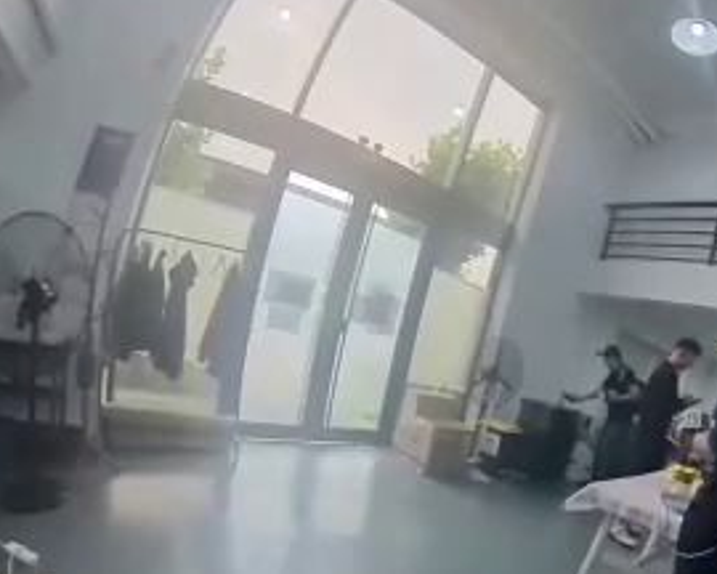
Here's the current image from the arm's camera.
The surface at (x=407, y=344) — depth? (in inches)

172.0in

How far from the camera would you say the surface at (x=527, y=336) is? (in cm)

461.6cm

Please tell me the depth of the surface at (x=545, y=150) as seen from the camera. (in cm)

476.2cm

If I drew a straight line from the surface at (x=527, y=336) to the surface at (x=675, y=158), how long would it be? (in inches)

127.7in

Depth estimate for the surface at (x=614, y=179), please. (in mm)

5150mm

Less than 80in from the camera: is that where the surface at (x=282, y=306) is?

no

